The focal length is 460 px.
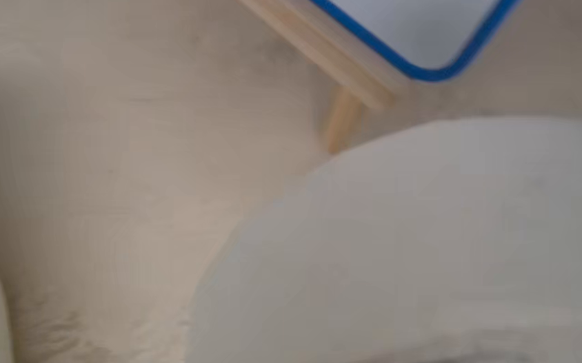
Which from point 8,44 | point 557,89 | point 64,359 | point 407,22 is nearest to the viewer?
point 407,22

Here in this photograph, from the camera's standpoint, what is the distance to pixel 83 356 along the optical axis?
277 millimetres

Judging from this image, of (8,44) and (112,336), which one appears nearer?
(112,336)

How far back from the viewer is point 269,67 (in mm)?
307

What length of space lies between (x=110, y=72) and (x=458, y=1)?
0.228m

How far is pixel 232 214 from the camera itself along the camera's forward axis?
0.952 ft

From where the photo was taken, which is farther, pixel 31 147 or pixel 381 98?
pixel 31 147

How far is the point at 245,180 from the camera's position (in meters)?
0.294

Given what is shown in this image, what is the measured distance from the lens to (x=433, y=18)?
0.193m

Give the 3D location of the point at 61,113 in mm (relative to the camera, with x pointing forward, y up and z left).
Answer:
(308, 44, 162)

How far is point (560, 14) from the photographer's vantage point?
0.306 m

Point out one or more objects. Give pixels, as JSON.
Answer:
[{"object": "held roll", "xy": [510, 278]}]

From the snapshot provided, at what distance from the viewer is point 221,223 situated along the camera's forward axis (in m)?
0.290

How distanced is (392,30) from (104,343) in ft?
0.768

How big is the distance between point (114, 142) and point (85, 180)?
30 millimetres

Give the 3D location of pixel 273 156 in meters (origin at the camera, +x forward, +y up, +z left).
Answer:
(0.296, 0.015, 0.013)

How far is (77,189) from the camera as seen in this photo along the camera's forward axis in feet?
0.974

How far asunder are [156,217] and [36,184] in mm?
90
